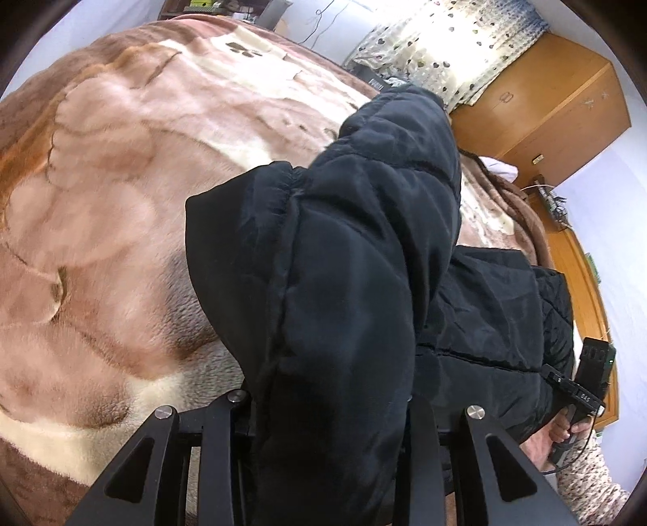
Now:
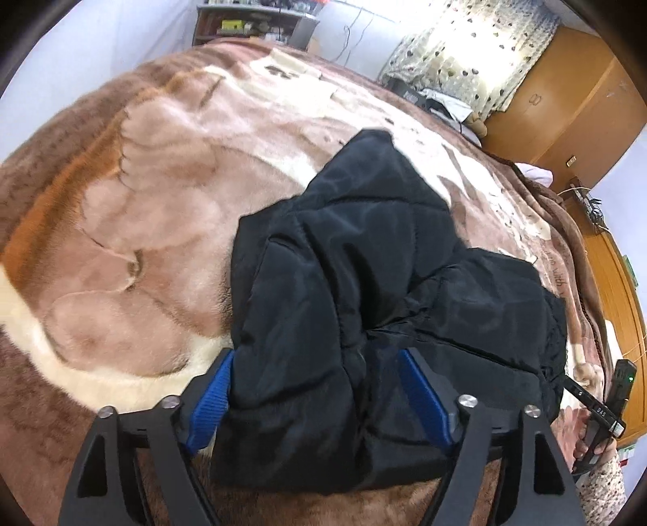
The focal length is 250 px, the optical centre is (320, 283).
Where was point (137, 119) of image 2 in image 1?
[74, 100]
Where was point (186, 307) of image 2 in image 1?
[117, 343]
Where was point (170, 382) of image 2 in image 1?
[114, 435]
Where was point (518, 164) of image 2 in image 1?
[482, 158]
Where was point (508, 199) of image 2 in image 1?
[471, 192]
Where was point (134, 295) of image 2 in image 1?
[60, 328]
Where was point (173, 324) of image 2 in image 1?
[105, 364]
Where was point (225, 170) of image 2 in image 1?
[164, 158]
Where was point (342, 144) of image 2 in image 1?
[304, 127]
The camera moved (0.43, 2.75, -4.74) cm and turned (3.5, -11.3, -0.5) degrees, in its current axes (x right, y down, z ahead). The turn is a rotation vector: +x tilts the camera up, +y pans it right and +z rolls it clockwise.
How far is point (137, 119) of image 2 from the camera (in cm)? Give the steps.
Same point in image 1: (74, 100)
Lens distortion: too large to triangulate
Depth by eye ~ 22.8 cm
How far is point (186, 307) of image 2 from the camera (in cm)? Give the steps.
Same point in image 1: (117, 343)
Lens distortion: too large to triangulate
Depth by eye ~ 19.7 cm
